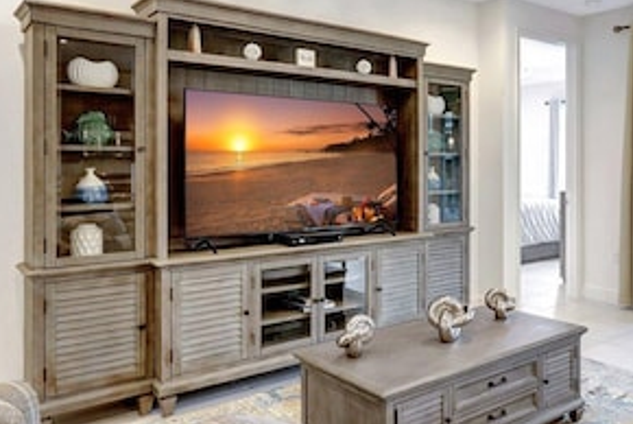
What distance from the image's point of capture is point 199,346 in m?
3.36

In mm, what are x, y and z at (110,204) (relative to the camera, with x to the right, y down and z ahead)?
(-993, -54, 3322)

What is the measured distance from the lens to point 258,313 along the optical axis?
11.5 feet

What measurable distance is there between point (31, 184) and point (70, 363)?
87cm

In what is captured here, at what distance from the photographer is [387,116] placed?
4.27 meters

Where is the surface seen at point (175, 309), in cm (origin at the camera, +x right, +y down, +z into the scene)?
(-67, 49, 329)

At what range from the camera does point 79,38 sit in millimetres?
3174

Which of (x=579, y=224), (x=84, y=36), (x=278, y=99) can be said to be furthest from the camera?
(x=579, y=224)

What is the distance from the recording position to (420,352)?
246cm

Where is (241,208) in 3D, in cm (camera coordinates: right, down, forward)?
(-40, -3, 370)

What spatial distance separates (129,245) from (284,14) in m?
1.72

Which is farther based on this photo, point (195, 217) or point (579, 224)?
point (579, 224)

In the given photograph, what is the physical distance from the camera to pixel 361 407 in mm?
2281

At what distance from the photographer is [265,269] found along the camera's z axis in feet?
11.6

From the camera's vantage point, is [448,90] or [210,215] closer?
[210,215]

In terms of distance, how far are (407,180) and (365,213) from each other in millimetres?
422

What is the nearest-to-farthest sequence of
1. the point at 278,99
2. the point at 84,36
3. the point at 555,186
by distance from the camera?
the point at 84,36 → the point at 278,99 → the point at 555,186

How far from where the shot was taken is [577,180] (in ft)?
16.8

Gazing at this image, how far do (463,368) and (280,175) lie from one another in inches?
76.8

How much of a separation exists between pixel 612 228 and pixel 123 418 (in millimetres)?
4046

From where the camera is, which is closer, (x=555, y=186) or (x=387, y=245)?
(x=387, y=245)

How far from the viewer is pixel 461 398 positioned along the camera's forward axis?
2308 millimetres

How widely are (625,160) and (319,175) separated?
8.90 feet
